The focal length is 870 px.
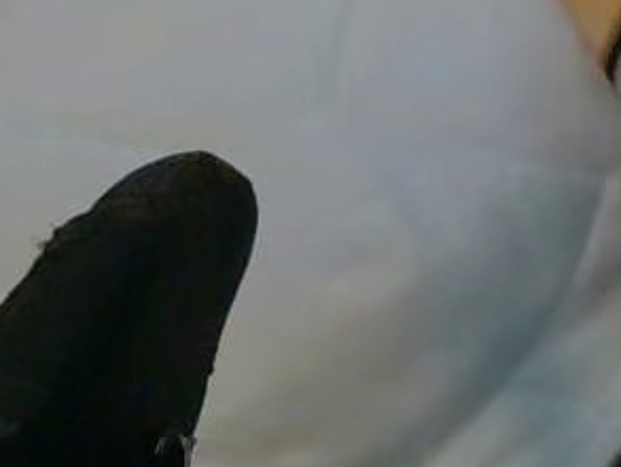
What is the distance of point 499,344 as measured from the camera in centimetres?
27.5

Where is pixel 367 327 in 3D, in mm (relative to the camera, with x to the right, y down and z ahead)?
(18, 28, 259)

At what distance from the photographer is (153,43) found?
276 millimetres

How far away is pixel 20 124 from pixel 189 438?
0.21m

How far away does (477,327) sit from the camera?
268 millimetres

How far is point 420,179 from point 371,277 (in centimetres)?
3.2

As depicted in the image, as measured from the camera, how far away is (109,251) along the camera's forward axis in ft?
0.26

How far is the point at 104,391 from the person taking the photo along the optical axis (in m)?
0.07

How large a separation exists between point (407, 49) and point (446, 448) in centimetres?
13.0

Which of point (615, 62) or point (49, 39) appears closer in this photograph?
point (615, 62)

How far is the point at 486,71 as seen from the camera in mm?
254

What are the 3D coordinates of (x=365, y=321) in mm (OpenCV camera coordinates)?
(17, 26, 258)

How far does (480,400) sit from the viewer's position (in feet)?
0.93

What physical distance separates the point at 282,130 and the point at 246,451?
0.09m

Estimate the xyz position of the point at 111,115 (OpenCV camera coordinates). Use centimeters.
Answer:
(-6.0, -3.6, 27.2)

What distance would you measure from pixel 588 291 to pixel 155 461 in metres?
0.22

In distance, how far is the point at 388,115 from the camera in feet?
0.84

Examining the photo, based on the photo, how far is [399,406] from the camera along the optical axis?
27.0 cm

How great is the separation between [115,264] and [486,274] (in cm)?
19.8
